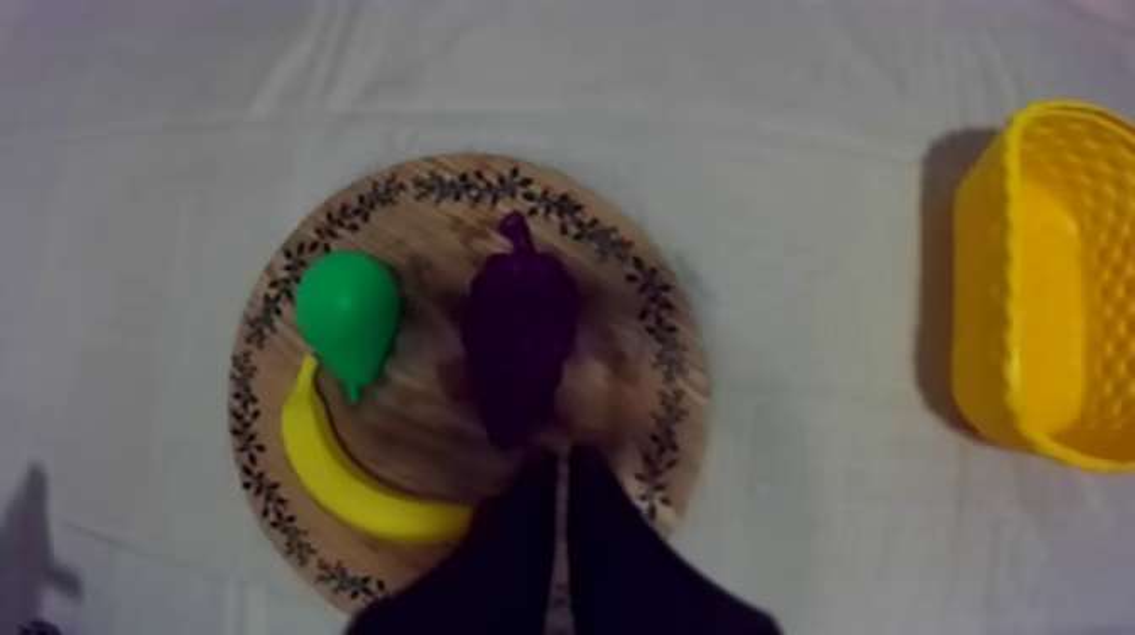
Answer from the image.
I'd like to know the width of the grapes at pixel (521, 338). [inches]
Roughly 2.6 in
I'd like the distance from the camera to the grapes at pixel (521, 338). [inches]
Roughly 13.6 in
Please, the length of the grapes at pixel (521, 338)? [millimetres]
Roughly 110 mm
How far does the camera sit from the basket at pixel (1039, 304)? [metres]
Roughly 0.389 m
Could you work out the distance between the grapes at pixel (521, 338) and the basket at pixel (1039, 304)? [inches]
Roughly 14.3 in
